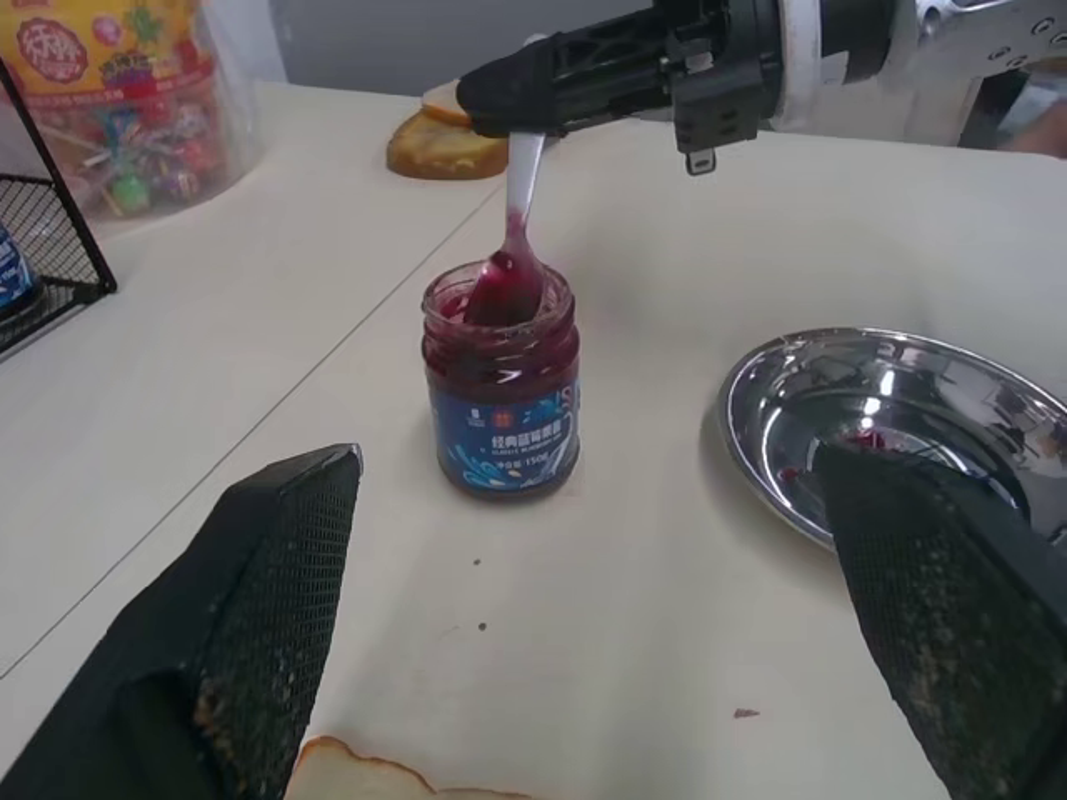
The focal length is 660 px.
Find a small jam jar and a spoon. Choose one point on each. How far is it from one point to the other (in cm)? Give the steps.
Small jam jar: pixel (502, 382), depth ≈ 21.9 cm
Spoon: pixel (505, 299), depth ≈ 22.4 cm
Offset across the image ≈ 2.8 cm
Depth offset = 22.4 − 21.9 = 0.5 cm
Distance = √(offset across the image² + depth offset²) = √(2.8² + 0.5²) = 2.8 cm
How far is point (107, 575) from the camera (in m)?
0.243
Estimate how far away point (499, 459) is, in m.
0.242
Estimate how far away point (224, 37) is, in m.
0.523
